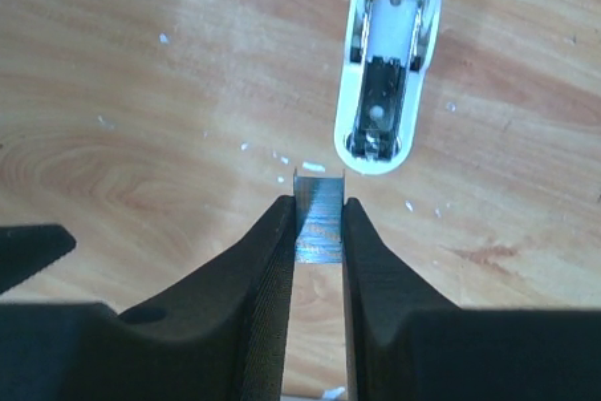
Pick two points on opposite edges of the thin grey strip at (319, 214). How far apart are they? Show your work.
True size ≈ 2.3 cm
Edge pixels: (319, 177), (319, 263)
Apparent size = 263 - 177 = 86 px
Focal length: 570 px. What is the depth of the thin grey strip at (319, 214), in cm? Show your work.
Distance from the camera = focal length · true size / apparent size = 570 · 2.3 / 86 = 15.2 cm
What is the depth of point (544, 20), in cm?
19.1
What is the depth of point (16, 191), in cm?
22.2
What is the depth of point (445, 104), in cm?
20.1
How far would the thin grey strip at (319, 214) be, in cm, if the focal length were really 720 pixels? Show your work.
Distance from the camera = focal length · true size / apparent size = 720 · 2.3 / 86 = 19.3 cm
